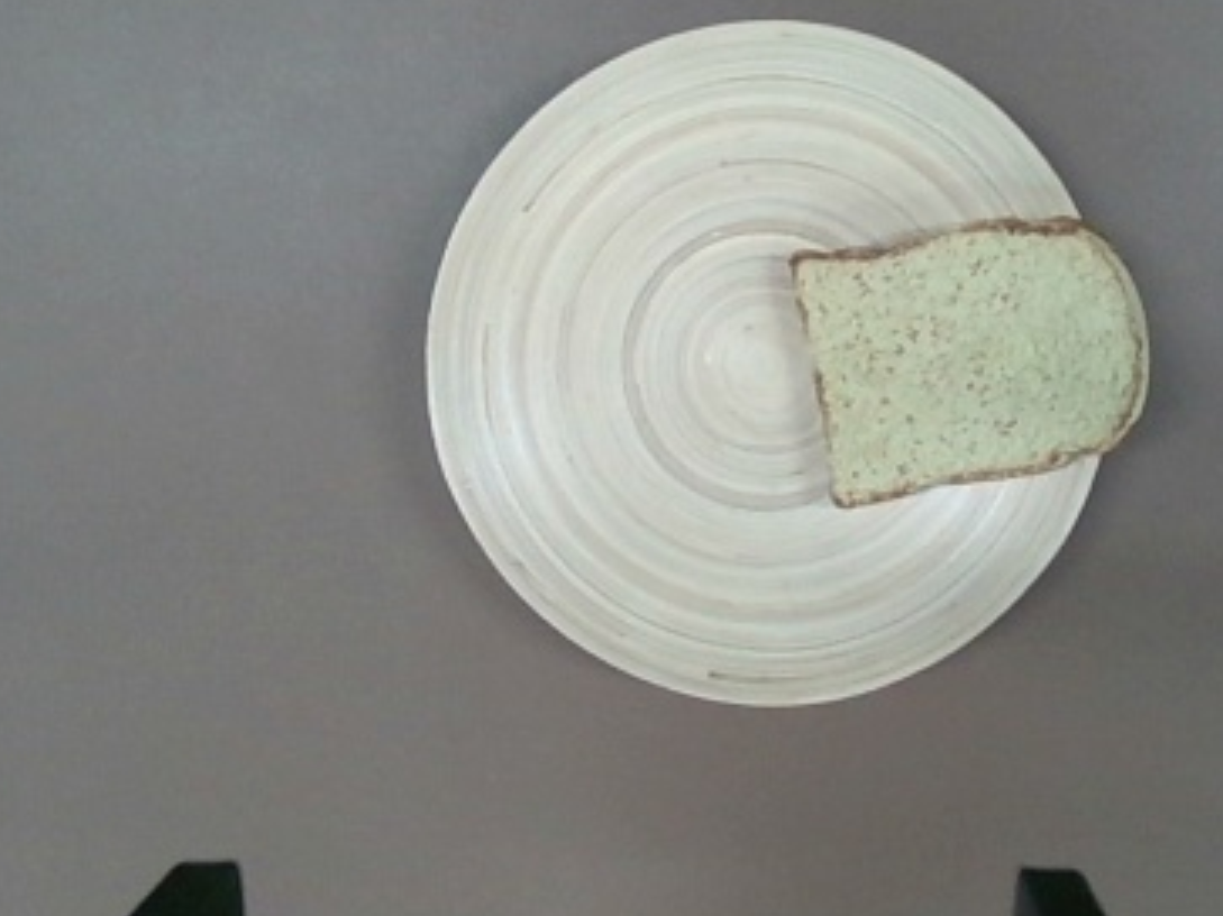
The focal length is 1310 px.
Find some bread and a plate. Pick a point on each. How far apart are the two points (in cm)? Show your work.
Bread: pixel (982, 351), depth ~ 56.4 cm
Plate: pixel (614, 351), depth ~ 60.7 cm
Gap across the image ~ 16.2 cm
Depth gap = 60.7 - 56.4 = 4.3 cm
Distance = sqrt(gap across the image**2 + depth gap**2) = sqrt(16.2**2 + 4.3**2) = 16.8 cm
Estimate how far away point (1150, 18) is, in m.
0.585
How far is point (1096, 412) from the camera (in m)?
0.552
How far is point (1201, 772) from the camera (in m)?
0.640
